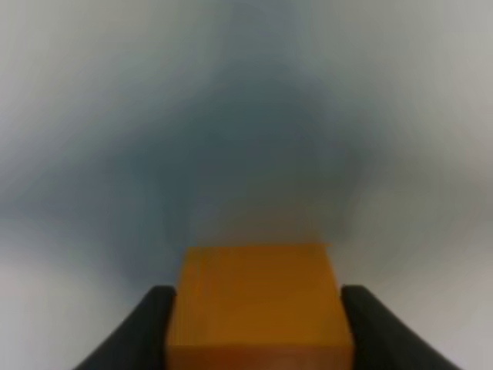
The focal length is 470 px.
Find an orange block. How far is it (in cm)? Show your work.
Position in the image: (259, 307)
Edge pixels: (175, 307), (342, 307)
Size in the image = 342 - 175 = 167 px
Actual size ~ 3.8 cm
Depth = focal length * actual size / size in the image = 470 * 3.8 / 167 = 10.7 cm
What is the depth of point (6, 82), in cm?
11.6
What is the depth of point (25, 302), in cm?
14.7
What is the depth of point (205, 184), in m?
0.130
